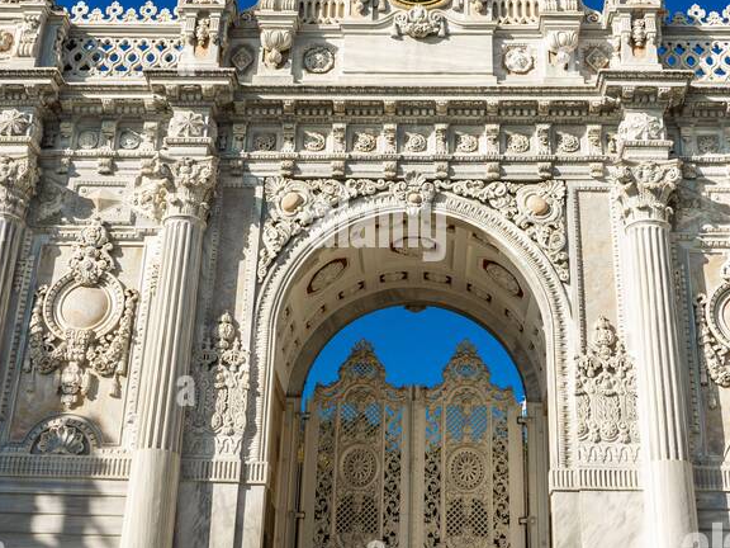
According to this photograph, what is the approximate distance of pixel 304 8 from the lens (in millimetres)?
18107

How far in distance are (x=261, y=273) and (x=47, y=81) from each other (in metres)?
4.86

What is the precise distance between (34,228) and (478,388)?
26.9ft

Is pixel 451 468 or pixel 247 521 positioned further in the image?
pixel 451 468

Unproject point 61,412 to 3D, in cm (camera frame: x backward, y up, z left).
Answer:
(-1526, -210, 460)

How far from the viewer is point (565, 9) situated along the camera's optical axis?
1741 cm

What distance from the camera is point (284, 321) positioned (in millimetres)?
16478

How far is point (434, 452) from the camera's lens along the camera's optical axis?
59.2ft

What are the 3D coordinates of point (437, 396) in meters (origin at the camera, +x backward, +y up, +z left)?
(-18.32, -2.23, -1.33)

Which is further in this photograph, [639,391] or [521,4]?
[521,4]

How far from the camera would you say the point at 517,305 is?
1740cm

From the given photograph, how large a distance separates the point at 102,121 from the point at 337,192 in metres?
4.31

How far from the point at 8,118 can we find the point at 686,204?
11.2 meters

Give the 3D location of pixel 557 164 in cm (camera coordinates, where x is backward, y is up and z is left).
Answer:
(-1661, 182, -318)

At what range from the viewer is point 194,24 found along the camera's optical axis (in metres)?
17.2

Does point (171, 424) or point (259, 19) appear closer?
point (171, 424)

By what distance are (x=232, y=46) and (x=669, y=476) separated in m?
10.2

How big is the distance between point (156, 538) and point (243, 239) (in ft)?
16.3

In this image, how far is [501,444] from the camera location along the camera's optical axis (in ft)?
59.0

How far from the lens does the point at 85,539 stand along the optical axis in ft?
47.0

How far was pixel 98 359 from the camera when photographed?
15491 mm
